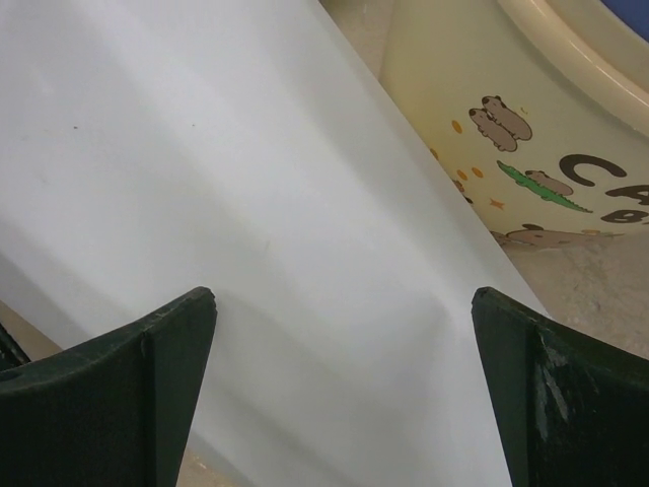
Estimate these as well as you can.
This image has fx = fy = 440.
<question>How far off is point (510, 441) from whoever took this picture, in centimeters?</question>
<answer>around 11.4 centimeters</answer>
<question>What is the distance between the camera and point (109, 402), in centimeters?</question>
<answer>around 8.5 centimeters</answer>
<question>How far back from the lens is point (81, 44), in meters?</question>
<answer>around 0.147 meters</answer>
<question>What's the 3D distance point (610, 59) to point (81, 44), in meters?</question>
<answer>around 0.162 meters</answer>
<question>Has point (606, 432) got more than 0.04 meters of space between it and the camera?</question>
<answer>yes</answer>
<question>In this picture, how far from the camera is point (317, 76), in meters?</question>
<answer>around 0.152 meters</answer>
